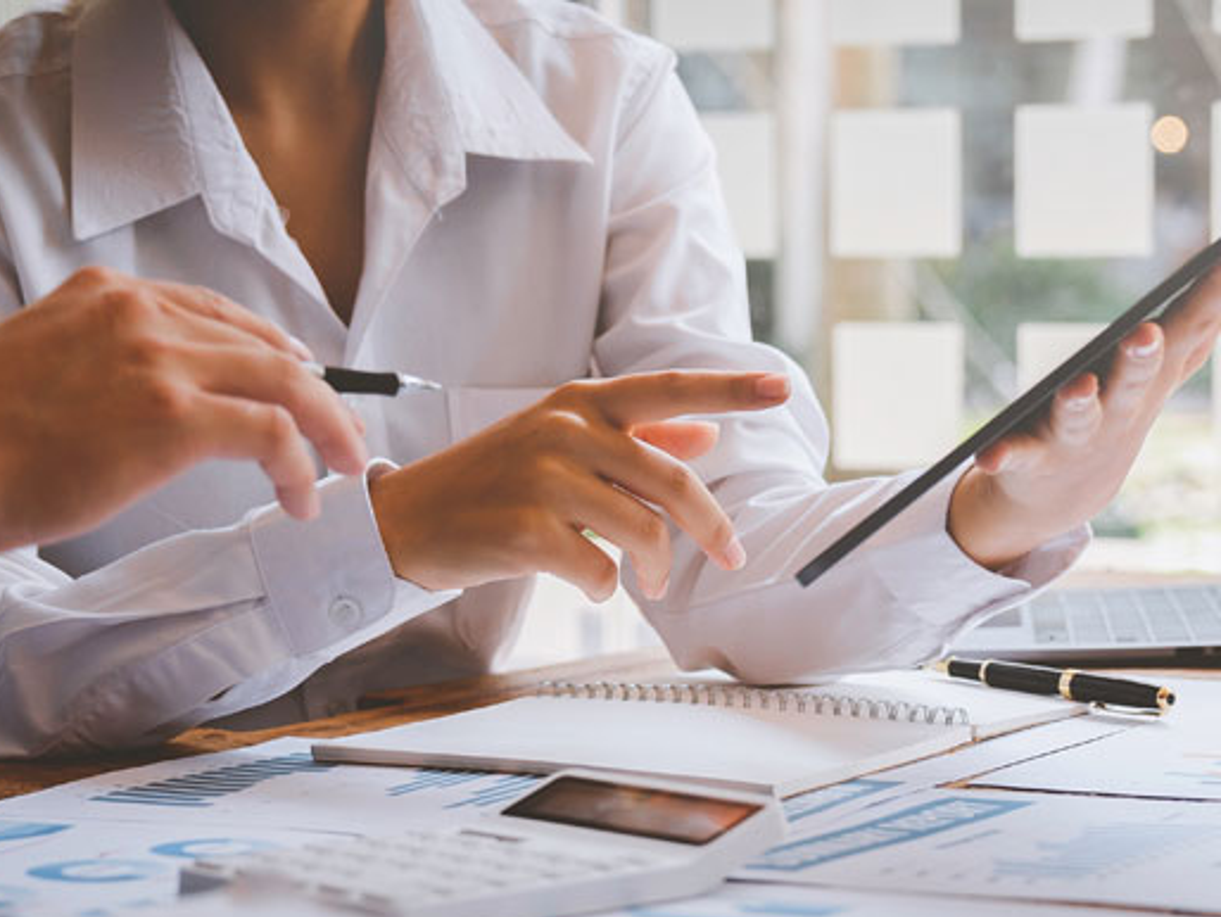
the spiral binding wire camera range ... 1.09m
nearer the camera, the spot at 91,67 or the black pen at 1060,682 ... the black pen at 1060,682
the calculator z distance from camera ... 0.78m
